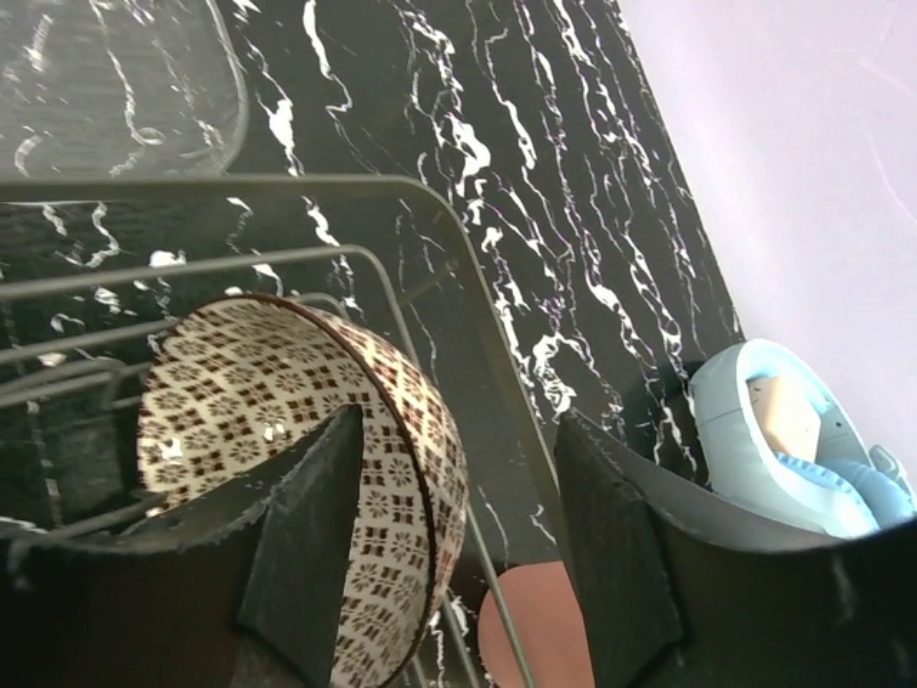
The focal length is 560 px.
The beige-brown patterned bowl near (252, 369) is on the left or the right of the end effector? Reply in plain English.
Left!
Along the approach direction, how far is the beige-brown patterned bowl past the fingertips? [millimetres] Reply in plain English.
33mm along the approach axis.
